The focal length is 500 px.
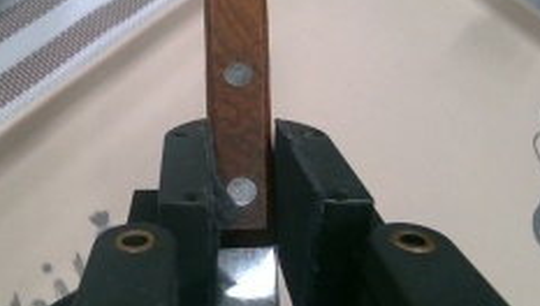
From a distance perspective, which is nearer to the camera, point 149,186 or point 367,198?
point 367,198

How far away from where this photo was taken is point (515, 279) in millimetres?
215

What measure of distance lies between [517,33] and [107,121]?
0.237 metres

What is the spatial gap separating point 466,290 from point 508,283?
16.4 centimetres

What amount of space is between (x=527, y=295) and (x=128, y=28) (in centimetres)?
19.1

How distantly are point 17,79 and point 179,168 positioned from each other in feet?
0.395

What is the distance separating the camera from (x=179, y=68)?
200 mm

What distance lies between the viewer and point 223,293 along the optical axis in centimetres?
8.8

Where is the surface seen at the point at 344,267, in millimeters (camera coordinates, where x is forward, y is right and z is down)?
(81, 11, 18)

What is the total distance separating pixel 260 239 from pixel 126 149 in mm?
94

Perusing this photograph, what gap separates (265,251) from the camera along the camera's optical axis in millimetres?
94

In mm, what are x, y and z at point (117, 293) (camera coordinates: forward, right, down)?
(59, -19, 17)

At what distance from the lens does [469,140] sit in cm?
24.5

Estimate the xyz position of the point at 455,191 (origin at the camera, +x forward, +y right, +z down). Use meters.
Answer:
(0.226, 0.076, 0.016)

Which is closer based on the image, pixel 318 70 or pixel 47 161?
pixel 47 161

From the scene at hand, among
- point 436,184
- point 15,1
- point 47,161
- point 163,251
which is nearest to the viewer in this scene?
point 163,251

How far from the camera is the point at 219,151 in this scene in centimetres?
9.7

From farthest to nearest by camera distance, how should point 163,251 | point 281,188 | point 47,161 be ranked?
point 47,161, point 281,188, point 163,251

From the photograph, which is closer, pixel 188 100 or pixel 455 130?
pixel 188 100

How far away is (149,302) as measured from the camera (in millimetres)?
58

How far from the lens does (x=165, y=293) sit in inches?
2.37

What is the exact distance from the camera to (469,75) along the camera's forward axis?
0.269 meters
